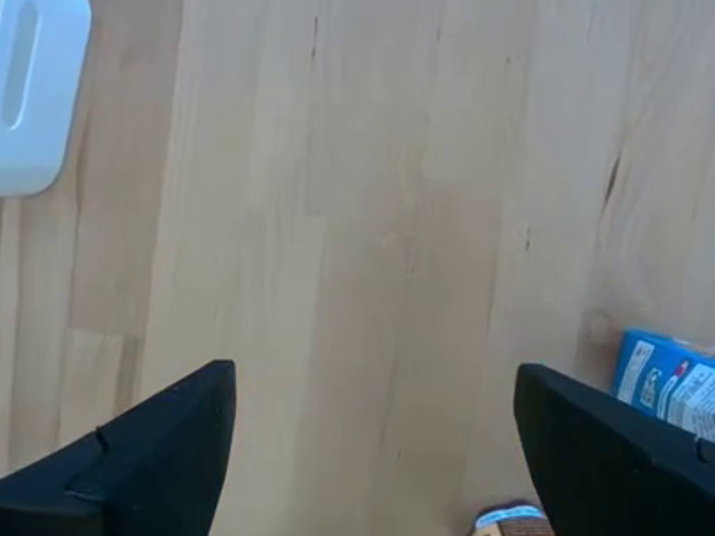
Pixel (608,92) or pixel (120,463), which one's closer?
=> Pixel (120,463)
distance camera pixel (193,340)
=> About 32.1 cm
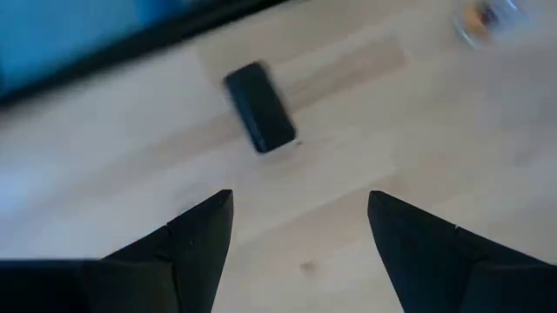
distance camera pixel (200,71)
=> About 25.8 cm
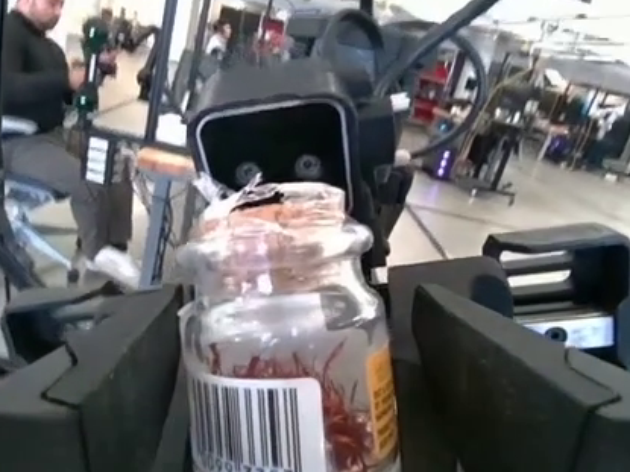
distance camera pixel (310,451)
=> About 7.6 cm
